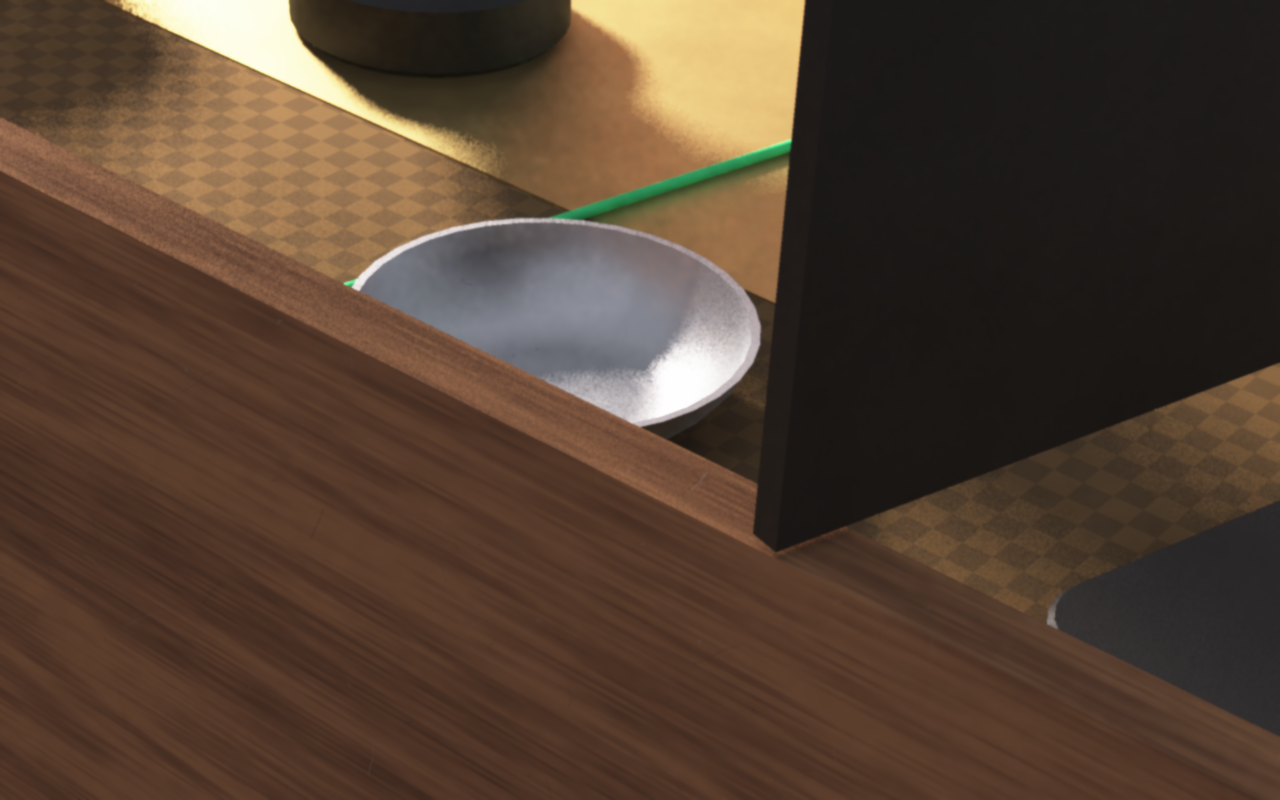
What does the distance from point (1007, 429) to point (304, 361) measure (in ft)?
0.563

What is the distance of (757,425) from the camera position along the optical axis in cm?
86.6

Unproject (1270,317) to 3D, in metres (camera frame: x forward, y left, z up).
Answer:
(0.617, -0.150, 0.020)

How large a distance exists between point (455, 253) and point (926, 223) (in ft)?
1.278

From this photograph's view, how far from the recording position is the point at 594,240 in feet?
2.975

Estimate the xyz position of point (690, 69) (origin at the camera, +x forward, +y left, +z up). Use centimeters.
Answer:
(109.2, -2.1, 13.9)

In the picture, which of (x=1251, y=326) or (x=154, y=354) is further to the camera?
(x=154, y=354)

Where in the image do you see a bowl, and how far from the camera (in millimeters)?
[583, 311], 903 millimeters

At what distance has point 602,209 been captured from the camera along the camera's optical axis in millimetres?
979

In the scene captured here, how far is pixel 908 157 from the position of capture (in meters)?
0.516

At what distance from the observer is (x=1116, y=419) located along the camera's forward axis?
1.969 feet

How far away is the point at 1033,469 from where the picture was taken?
85.3 cm

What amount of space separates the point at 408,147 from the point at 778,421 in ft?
1.670

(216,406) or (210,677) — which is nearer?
(216,406)

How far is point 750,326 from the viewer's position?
85.6 centimetres

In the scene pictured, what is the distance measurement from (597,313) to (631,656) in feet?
1.046

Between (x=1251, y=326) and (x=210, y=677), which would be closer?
(x=1251, y=326)

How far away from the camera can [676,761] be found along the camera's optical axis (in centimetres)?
60.1
